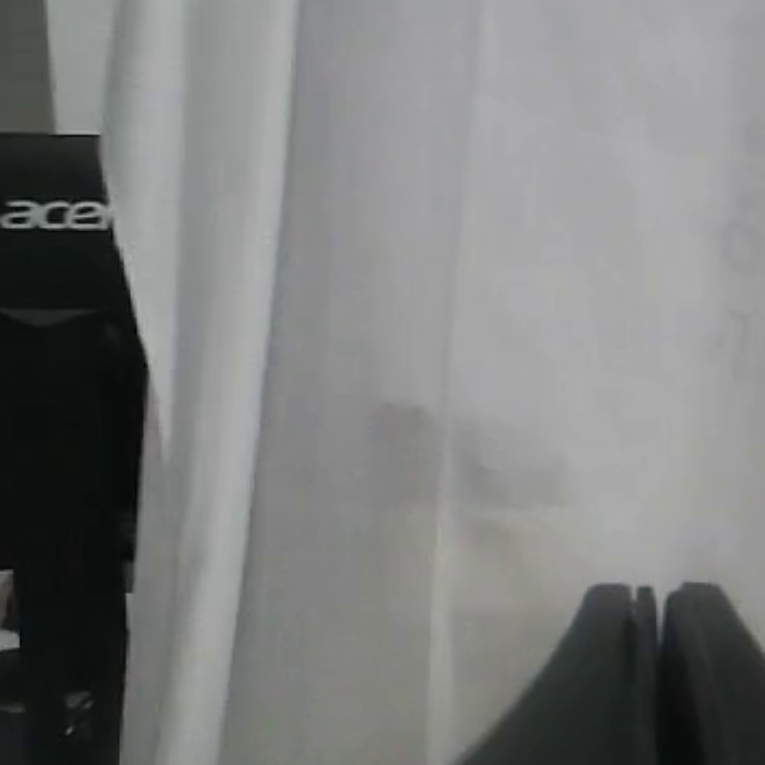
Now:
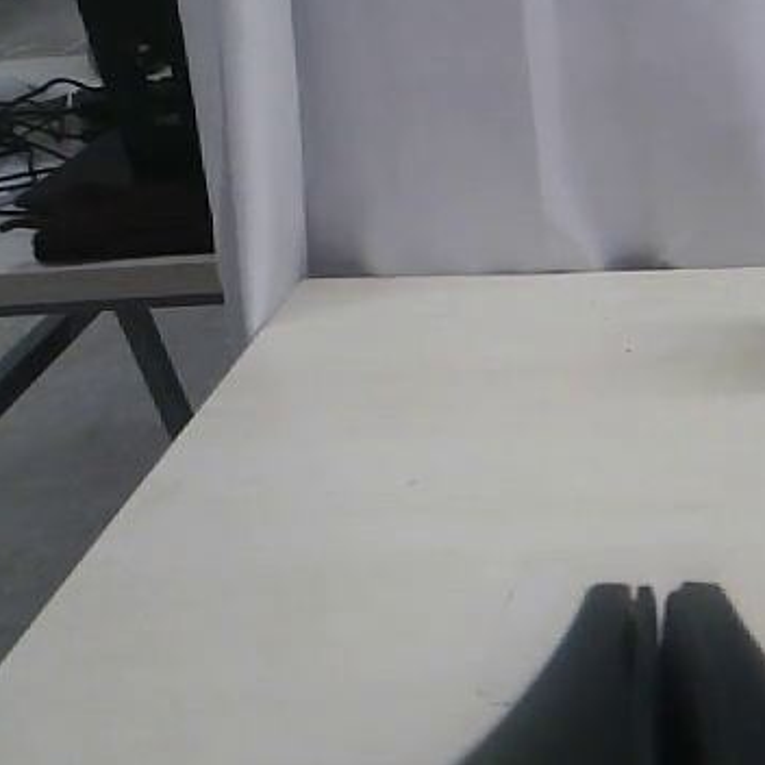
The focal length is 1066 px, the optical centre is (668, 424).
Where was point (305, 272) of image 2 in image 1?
out of view
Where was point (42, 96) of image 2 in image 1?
out of view
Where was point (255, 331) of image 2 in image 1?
out of view
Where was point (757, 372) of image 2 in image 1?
out of view
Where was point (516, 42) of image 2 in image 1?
[421, 724]
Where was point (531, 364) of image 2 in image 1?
out of view
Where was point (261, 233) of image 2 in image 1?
out of view
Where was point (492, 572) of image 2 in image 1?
out of view
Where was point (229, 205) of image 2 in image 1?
out of view
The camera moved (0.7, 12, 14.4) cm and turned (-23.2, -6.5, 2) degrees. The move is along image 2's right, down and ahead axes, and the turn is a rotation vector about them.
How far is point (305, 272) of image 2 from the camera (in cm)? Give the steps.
Same point in image 1: out of view, so can't triangulate
Estimated depth ~ 70.7 cm
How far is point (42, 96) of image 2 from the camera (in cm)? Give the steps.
Same point in image 1: out of view, so can't triangulate
Estimated depth ~ 112.9 cm
